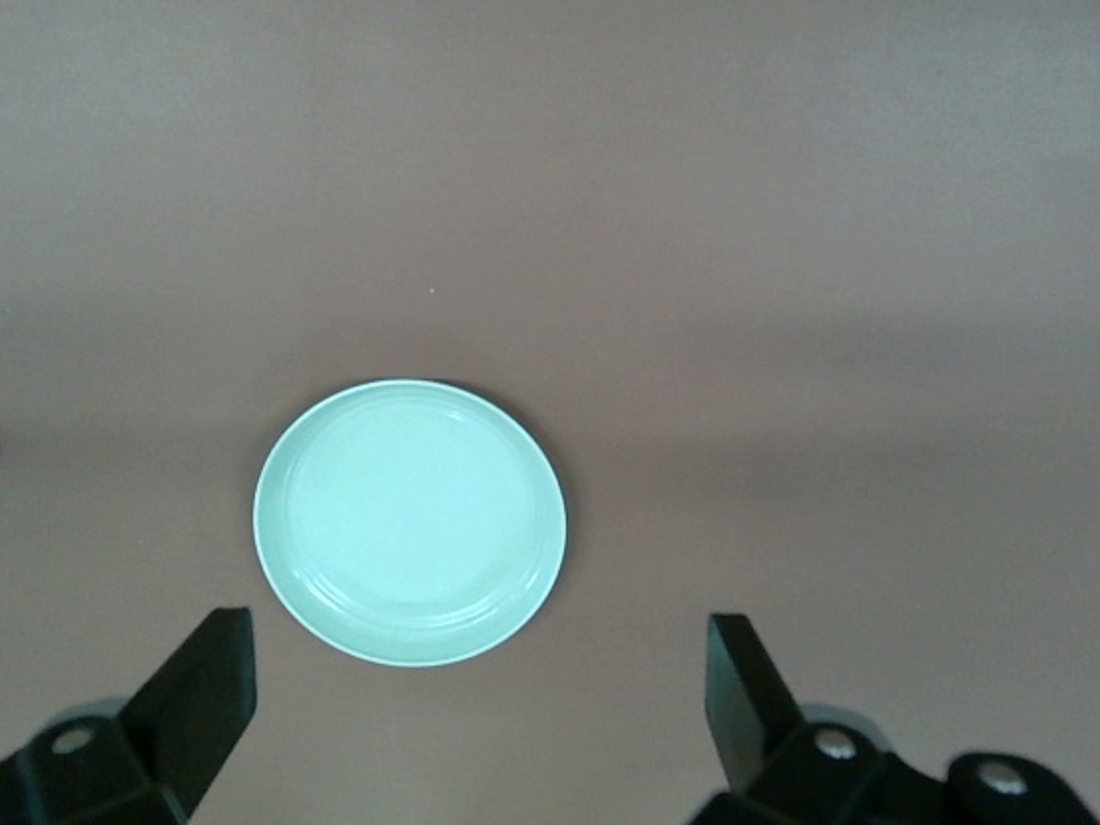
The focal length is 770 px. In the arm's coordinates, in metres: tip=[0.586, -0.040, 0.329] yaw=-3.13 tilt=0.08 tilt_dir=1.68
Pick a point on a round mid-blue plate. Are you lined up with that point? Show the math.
Round mid-blue plate: pixel (407, 501)
Going straight down, the gripper lands at: (512, 342)
Error right in the image ≈ -0.071 m
Error up in the image ≈ -0.105 m
Image right, in the arm's axes = (cos(yaw), sin(yaw)) = (cos(-3.13), sin(-3.13)) = (-1.000, -0.012)
Image up, in the arm's axes = (-sin(yaw), cos(yaw)) = (0.012, -1.000)
Move = error right × image right + error up × image up = -0.071 × (-1.000, -0.012) + (-0.105) × (0.012, -1.000) = (0.070, 0.106) m
New position = tip + move = (0.586, -0.040) + (0.070, 0.106) = (0.656, 0.066) m
Distance to move = √(0.070² + 0.106²) = 0.127 m
Lined up (within 0.02 m)? 0.127 ≥ 0.02, so no
